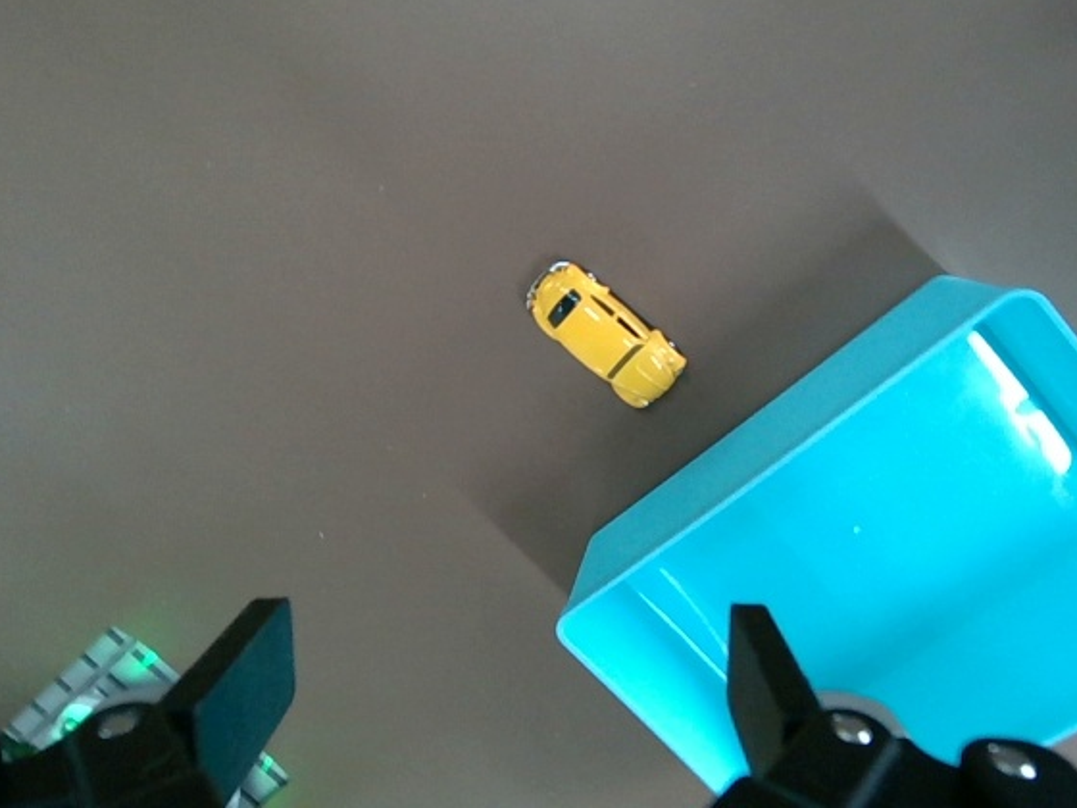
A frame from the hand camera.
Any idea how wide the yellow beetle car is?
Answer: 4.3 cm
What's the real length of the yellow beetle car, longest dimension?
Answer: 10.9 cm
Quick one: depth of the turquoise rectangular plastic bin?
Answer: 49.8 cm
